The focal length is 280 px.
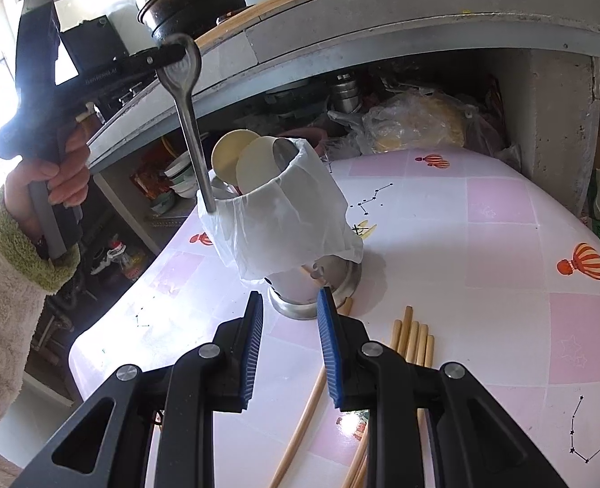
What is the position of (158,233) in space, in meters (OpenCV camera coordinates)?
(-0.642, -0.042, 1.140)

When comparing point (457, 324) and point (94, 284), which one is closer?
point (457, 324)

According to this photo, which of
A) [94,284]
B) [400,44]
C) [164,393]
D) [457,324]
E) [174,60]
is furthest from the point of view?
[94,284]

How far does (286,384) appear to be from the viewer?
0.25 meters

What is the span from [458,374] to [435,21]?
0.33 m

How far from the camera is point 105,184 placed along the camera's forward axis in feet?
3.03

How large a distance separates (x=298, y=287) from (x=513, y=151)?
469 mm

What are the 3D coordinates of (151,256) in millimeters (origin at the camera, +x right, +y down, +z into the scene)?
(-741, 67, 1235)

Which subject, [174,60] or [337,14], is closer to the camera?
[174,60]

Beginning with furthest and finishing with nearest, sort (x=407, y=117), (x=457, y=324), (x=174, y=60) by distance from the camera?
(x=407, y=117) > (x=457, y=324) > (x=174, y=60)

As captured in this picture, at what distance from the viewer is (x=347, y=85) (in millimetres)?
704

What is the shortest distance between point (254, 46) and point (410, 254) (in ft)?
1.11

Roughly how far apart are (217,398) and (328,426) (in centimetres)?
19.0

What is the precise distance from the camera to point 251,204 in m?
0.20

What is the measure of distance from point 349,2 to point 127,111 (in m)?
0.53

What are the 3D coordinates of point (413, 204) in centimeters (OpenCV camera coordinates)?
(15.9, -5.5, 36.2)

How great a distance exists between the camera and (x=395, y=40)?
264 mm

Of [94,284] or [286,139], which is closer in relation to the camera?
[286,139]

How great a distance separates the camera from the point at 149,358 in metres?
0.33

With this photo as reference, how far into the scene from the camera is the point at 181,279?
445mm

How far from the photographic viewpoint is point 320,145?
650 millimetres

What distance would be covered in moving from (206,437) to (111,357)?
42.9 centimetres

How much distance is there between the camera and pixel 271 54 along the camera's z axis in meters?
0.31
